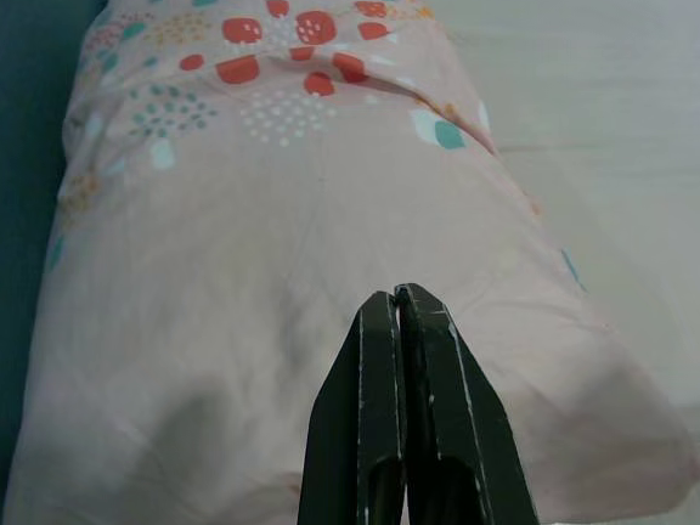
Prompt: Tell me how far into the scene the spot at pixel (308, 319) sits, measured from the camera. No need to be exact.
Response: roughly 26 centimeters

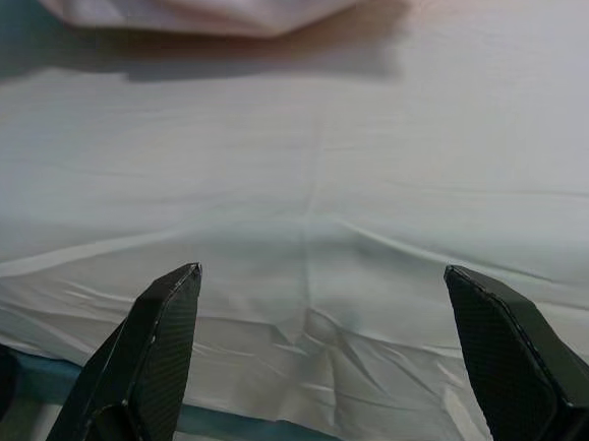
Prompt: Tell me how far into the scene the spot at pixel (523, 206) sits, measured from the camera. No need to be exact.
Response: roughly 15 centimeters

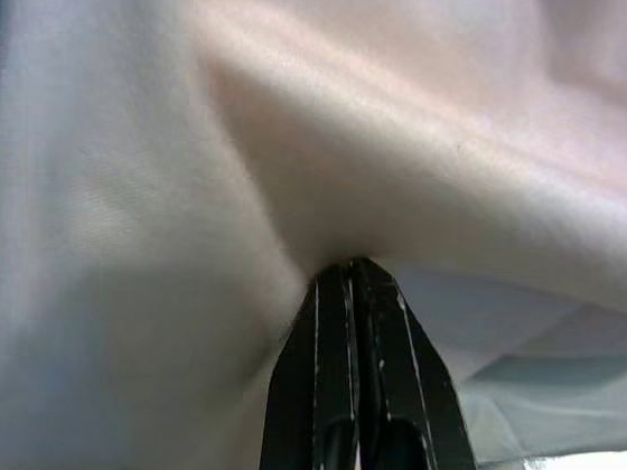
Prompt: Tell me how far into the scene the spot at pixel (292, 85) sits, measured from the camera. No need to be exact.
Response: roughly 7 centimeters

